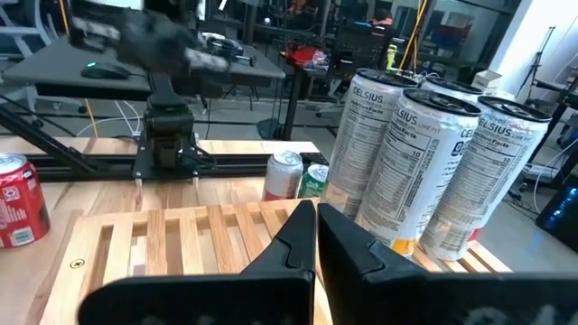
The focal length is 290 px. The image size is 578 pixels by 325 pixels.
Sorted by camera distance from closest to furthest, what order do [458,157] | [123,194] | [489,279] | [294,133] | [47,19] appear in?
1. [489,279]
2. [458,157]
3. [123,194]
4. [47,19]
5. [294,133]

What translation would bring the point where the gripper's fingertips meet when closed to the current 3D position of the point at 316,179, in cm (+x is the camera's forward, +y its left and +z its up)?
(37.3, -2.6, -0.9)

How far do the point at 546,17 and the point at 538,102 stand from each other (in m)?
1.053

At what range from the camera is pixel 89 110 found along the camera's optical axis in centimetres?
248.4

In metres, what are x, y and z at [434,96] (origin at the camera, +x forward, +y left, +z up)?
(0.219, -0.105, 0.050)

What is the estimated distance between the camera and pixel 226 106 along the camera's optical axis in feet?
11.133

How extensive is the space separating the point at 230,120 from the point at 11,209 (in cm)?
276.9

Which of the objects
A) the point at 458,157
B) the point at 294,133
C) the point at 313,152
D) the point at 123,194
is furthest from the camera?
the point at 294,133

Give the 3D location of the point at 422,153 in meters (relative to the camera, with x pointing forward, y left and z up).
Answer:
(0.200, -0.088, 0.006)

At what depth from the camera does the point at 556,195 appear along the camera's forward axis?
88.28 inches

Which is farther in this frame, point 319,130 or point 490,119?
point 319,130

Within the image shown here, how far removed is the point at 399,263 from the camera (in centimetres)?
6.3

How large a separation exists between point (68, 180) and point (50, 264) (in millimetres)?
206

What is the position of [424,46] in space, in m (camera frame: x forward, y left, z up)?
(3.971, -1.777, 1.580)

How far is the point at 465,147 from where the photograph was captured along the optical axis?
202 mm

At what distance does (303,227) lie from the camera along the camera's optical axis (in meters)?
0.081

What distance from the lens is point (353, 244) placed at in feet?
0.235

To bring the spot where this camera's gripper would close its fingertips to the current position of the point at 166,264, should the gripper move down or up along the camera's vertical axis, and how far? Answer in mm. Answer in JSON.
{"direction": "down", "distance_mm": 63}

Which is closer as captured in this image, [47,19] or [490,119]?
[490,119]

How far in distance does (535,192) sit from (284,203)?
326.2 centimetres

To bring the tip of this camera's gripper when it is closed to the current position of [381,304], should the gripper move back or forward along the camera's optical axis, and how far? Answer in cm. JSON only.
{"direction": "back", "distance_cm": 6.0}

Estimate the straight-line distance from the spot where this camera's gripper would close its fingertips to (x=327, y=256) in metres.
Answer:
0.026

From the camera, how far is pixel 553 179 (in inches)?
106.17

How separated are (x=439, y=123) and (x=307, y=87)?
3365 mm

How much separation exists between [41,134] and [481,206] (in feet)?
2.145

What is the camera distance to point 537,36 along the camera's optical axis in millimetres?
3786
